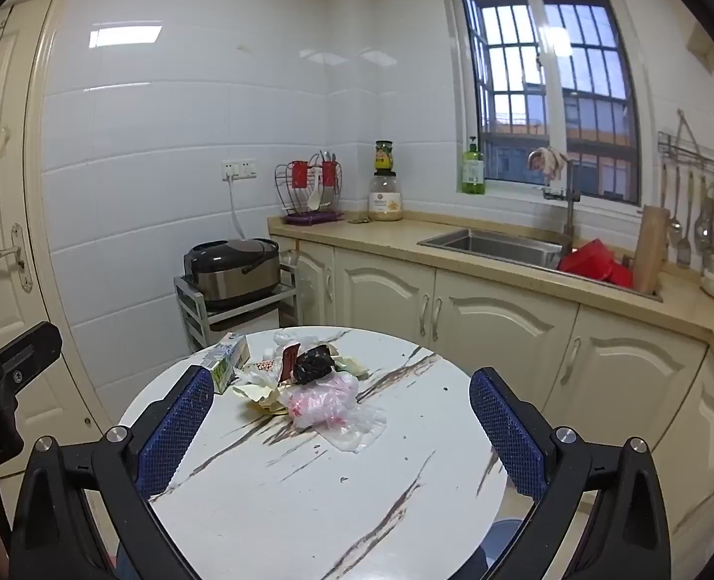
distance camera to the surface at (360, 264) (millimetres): 1044
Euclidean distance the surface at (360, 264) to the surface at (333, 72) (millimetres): 1084
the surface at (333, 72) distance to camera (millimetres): 1300
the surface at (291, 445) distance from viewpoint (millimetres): 341
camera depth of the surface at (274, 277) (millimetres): 1119
